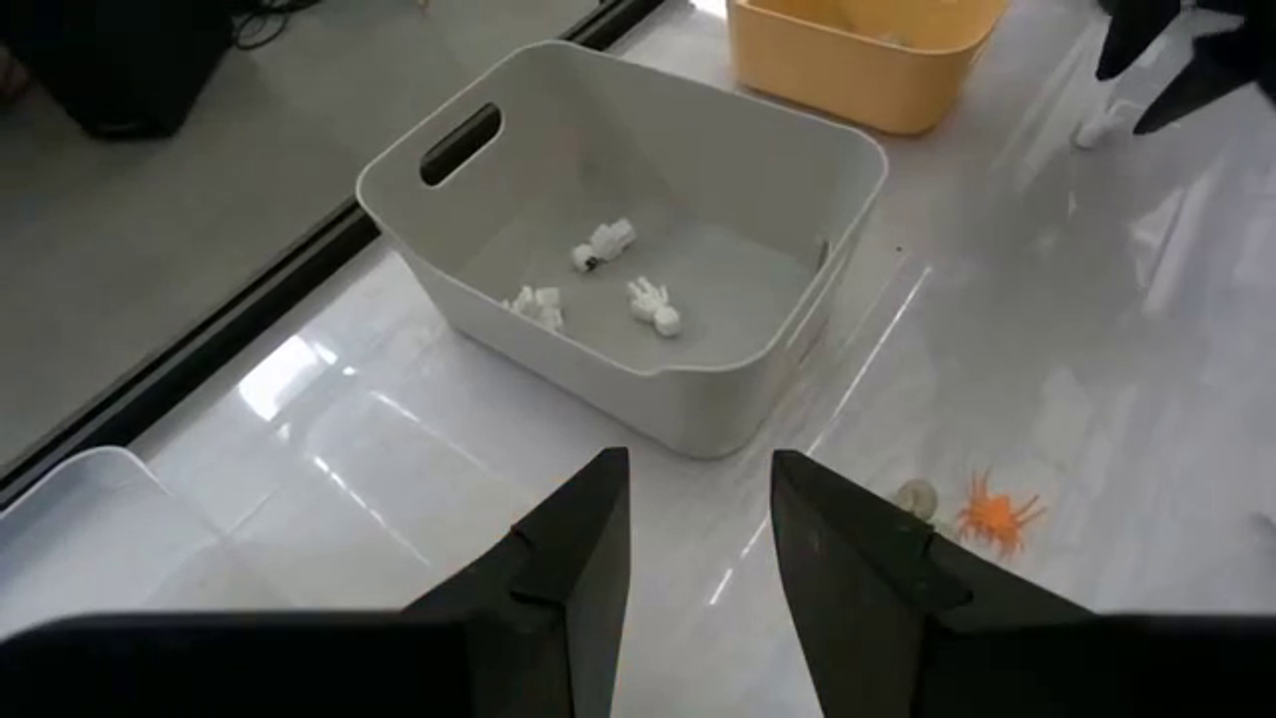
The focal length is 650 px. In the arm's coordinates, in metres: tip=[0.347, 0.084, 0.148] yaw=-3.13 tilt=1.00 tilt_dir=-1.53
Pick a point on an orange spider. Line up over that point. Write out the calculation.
Orange spider: at (989, 517)
Going straight down, the gripper lands at: (696, 673)
Offset right in the picture ≈ 0.117 m
Offset up in the picture ≈ 0.053 m
Picture right, in the arm's axes = (cos(yaw), sin(yaw)) = (cos(-3.13), sin(-3.13)) = (-1.000, -0.012)
Picture up, in the arm's axes = (-sin(yaw), cos(yaw)) = (0.012, -1.000)
Move = offset right × picture right + offset up × picture up = 0.117 × (-1.000, -0.012) + 0.053 × (0.012, -1.000) = (-0.116, -0.054) m
New position = tip + move = (0.347, 0.084) + (-0.116, -0.054) = (0.231, 0.030) m
Distance to move = √((-0.116)² + (-0.054)²) = 0.128 m
Lined up already (within 0.02 m)? 0.128 ≥ 0.02, so no
